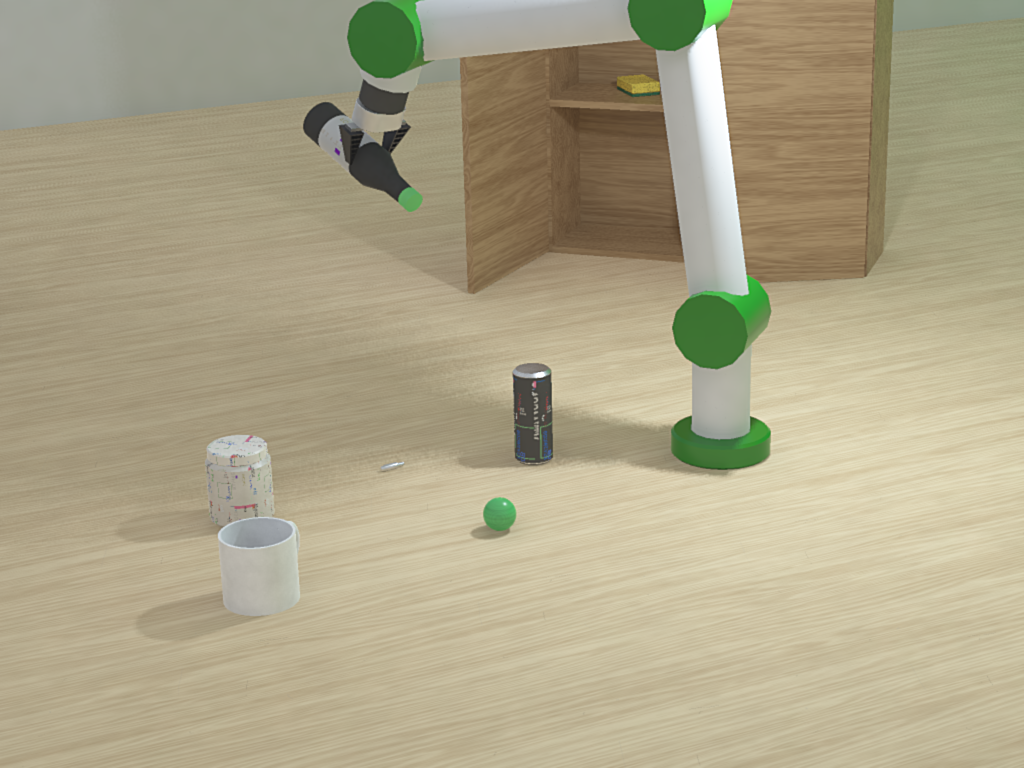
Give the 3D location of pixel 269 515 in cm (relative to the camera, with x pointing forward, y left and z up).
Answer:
(246.8, 31.3, -17.0)

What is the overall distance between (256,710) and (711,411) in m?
0.856

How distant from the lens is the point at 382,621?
220.0 cm

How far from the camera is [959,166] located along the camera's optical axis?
419.6 centimetres

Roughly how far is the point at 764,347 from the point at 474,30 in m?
0.815

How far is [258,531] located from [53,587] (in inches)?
10.30

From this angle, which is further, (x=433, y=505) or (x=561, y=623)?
(x=433, y=505)

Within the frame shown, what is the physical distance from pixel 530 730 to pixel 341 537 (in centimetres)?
54.3

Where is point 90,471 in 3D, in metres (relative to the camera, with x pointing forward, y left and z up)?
(2.653, 0.584, -0.121)

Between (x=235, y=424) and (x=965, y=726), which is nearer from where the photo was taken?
(x=965, y=726)

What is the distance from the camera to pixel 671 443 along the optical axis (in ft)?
8.700

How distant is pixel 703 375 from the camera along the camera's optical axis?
259.3cm

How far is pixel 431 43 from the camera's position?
2.572m

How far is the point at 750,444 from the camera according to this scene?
2596 millimetres

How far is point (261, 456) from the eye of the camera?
2438 millimetres

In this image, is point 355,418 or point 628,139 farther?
point 628,139

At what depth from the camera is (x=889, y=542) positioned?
93.20 inches
